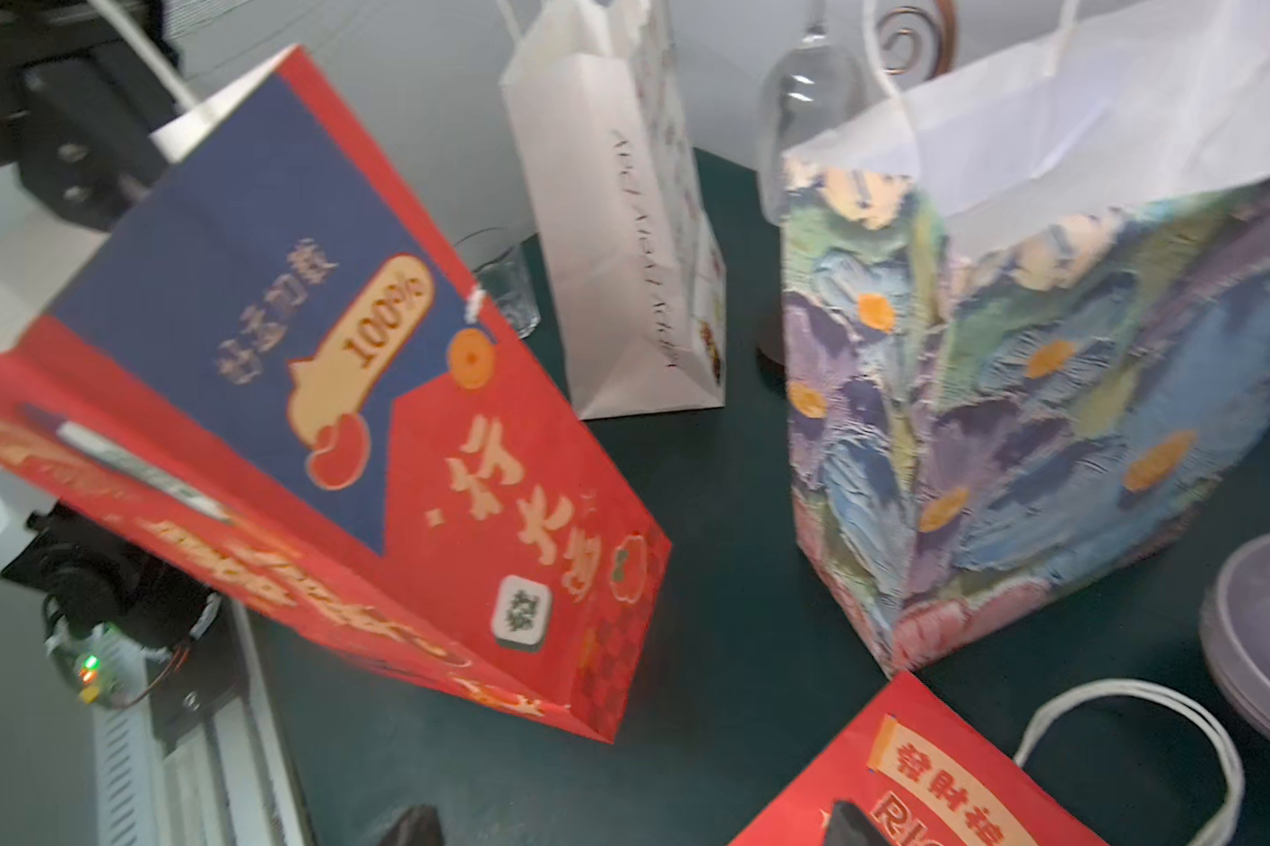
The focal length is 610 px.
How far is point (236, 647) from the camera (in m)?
0.50
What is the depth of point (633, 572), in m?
0.39
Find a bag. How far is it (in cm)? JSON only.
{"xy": [1081, 260], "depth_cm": 18.2}
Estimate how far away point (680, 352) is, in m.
0.53
